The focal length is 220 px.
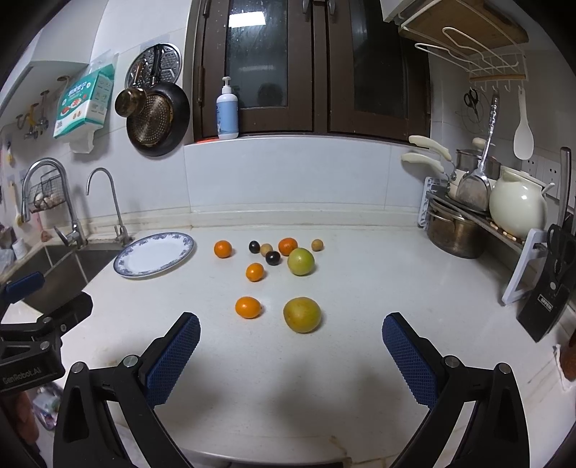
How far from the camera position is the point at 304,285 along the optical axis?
0.392 meters

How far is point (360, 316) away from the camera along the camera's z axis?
320mm

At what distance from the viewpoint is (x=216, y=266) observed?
0.446 meters

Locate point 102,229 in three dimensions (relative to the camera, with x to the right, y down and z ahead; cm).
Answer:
(-72.7, -7.0, 62.6)

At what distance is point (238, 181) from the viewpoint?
594 mm

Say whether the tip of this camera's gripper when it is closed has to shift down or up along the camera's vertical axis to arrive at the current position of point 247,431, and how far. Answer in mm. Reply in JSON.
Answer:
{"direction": "down", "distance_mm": 151}

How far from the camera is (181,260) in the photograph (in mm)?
461

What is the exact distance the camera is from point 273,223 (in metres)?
0.635

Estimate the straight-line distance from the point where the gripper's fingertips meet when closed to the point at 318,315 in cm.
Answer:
16.6

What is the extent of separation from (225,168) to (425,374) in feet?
2.046

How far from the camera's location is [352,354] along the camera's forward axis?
25.7 centimetres

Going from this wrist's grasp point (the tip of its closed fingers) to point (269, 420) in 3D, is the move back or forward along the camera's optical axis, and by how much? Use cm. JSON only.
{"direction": "forward", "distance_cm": 5.0}

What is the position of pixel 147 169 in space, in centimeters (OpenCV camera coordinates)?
(-44.8, -24.4, 55.9)

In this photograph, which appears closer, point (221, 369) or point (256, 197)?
point (221, 369)

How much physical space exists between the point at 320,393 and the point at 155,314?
0.282 meters

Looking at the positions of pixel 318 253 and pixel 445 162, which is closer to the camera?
pixel 318 253

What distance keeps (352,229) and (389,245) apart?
123 mm

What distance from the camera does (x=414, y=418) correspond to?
162 millimetres

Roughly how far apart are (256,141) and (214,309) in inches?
17.20

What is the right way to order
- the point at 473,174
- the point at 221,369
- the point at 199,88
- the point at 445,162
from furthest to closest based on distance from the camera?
the point at 445,162, the point at 199,88, the point at 473,174, the point at 221,369

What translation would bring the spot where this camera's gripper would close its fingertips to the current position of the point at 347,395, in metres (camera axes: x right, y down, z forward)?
(0.062, 0.130, 0.075)

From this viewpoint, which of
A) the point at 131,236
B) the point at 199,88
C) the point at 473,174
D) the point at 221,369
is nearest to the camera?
the point at 221,369

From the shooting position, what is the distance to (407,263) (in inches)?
17.83

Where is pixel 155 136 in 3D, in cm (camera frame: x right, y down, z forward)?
(-37.7, -31.0, 47.5)

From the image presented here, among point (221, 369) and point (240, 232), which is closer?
point (221, 369)

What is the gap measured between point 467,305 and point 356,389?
28.4 cm

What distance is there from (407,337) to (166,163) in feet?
2.293
